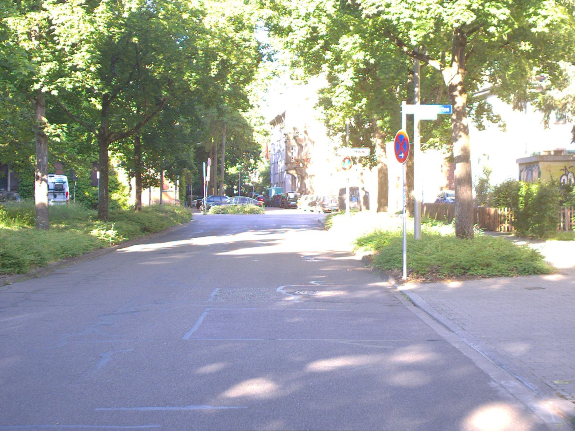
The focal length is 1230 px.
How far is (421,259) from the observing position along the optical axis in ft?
73.3

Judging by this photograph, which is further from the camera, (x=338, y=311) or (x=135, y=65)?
(x=135, y=65)

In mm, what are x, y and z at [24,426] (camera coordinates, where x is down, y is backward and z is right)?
(1400, -8211, -1751)

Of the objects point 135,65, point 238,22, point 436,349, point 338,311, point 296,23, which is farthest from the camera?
point 135,65

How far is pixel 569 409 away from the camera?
8.79 metres

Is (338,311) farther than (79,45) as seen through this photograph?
No

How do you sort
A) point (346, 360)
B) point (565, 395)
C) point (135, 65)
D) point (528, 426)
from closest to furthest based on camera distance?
point (528, 426) → point (565, 395) → point (346, 360) → point (135, 65)

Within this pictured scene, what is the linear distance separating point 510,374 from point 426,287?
991 cm

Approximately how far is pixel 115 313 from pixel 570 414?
868 centimetres

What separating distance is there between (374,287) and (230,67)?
2739cm

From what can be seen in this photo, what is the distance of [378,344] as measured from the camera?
12.8 metres

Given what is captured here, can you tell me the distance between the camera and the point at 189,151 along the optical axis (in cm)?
5524

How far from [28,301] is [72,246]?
10946mm

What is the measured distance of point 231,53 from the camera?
40561 mm

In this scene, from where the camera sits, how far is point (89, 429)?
8.05 metres

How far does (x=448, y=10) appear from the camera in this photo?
19406mm

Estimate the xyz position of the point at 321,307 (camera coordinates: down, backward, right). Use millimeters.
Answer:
(1268, -17073, 472)

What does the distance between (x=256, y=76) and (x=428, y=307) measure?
25.7 meters

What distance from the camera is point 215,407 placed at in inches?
351

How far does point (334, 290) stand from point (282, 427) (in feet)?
39.9

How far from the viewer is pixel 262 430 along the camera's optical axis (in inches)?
318

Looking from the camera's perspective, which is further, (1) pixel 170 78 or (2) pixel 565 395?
(1) pixel 170 78

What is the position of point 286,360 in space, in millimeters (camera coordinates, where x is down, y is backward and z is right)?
(1335, -11450, -8)
